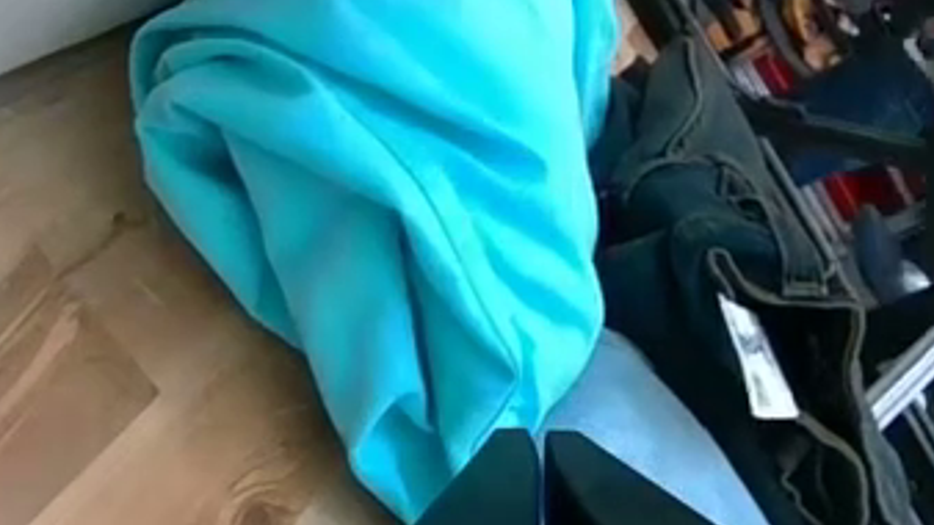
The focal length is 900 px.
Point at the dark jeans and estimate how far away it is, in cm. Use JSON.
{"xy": [706, 241], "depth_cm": 22.5}
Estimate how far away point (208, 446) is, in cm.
18.4
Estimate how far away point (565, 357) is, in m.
0.18
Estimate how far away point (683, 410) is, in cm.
22.9
